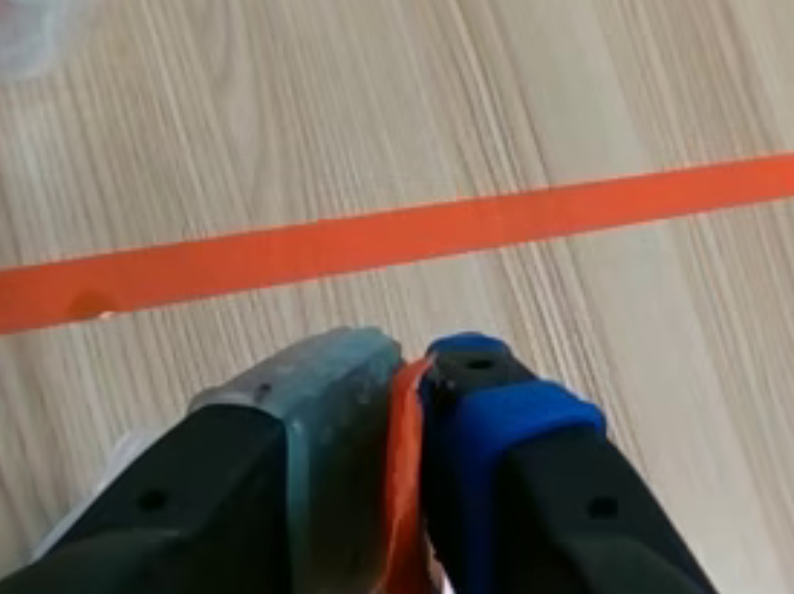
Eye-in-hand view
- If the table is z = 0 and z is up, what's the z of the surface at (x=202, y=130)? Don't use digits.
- Zero millimetres.
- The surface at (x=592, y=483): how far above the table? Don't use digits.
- Two hundred seventy-nine millimetres.
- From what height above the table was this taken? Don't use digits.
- Three hundred sixty-one millimetres.
